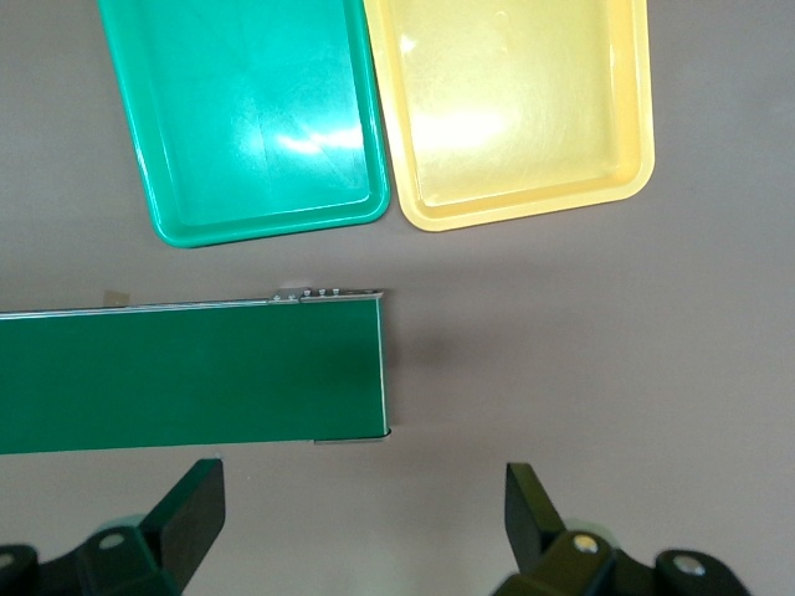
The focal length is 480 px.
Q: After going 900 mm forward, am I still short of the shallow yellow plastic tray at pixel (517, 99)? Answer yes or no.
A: no
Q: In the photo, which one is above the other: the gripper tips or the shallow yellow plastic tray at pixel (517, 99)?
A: the shallow yellow plastic tray at pixel (517, 99)
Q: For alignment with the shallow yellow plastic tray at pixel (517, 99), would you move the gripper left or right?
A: right
